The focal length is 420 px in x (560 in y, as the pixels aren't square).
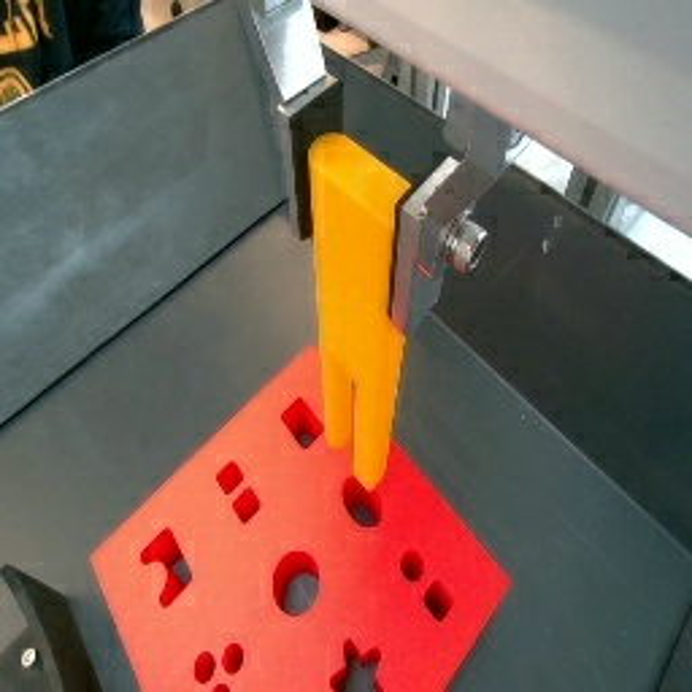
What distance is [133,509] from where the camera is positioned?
39.3cm

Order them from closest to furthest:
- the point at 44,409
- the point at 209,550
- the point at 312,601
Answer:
the point at 209,550 → the point at 312,601 → the point at 44,409

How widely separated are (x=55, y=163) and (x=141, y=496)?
293 millimetres

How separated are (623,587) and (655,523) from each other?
6.0cm

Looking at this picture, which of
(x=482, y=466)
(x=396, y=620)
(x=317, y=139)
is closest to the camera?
(x=317, y=139)

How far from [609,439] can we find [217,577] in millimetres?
346

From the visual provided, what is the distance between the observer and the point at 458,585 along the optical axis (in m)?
0.309

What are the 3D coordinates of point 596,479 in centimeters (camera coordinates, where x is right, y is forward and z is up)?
(24.1, 39.1, -9.4)

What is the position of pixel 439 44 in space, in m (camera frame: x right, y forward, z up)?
(0.019, 0.078, 0.042)

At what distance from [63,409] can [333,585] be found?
1.080 ft

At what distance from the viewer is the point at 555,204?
34.5 cm

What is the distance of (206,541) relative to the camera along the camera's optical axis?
0.329m

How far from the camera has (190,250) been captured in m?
0.523

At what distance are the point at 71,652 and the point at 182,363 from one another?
22.1 centimetres

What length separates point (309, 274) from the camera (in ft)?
1.708

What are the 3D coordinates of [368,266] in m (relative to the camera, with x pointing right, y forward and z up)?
(0.010, 0.132, 0.019)

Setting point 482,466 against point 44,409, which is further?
point 44,409

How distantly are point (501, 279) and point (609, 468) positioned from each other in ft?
0.539

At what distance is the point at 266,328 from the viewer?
0.485 m

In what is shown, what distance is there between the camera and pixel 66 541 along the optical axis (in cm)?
38.1

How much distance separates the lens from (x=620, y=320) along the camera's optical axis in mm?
328

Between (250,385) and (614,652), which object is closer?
(614,652)

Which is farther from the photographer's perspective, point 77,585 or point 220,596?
point 77,585
